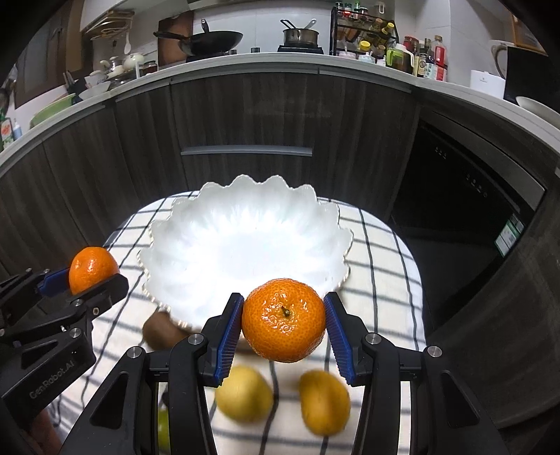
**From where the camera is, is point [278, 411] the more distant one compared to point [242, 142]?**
No

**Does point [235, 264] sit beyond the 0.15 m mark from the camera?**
Yes

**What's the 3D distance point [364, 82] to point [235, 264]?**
0.748 m

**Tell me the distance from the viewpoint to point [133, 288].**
0.273 m

